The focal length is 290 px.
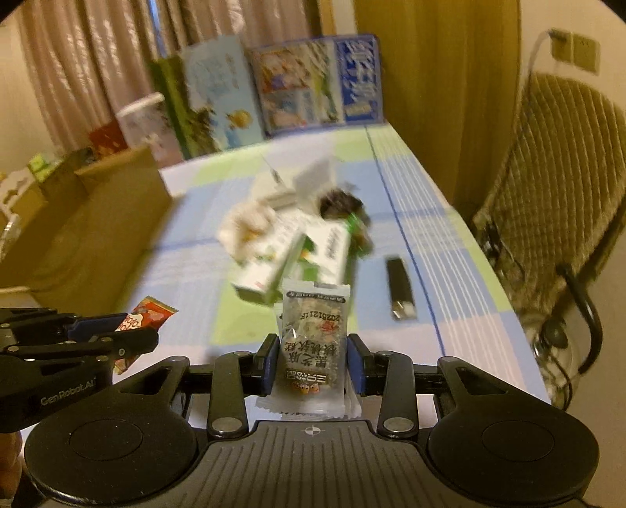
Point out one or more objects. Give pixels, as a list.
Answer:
- clear snack packet (313, 348)

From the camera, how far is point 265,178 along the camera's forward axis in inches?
20.21

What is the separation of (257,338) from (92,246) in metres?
0.248

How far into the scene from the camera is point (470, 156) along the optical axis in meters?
0.792

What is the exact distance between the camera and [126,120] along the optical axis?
0.534 meters

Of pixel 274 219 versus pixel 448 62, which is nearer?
pixel 274 219

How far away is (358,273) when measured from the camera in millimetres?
325

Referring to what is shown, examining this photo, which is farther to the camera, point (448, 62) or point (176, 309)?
point (448, 62)

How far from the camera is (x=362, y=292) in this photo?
304 mm

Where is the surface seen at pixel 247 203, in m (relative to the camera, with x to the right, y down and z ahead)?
(-0.083, -0.085, 0.361)

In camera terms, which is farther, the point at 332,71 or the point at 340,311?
the point at 332,71

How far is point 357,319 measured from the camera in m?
0.283

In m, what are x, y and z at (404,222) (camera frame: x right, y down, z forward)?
(0.123, -0.063, 0.374)

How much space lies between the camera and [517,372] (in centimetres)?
20.7

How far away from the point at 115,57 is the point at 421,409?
6.310ft

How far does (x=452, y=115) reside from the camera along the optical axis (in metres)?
0.694

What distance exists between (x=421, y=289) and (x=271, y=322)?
0.526ft

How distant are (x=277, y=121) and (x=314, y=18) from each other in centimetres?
100.2
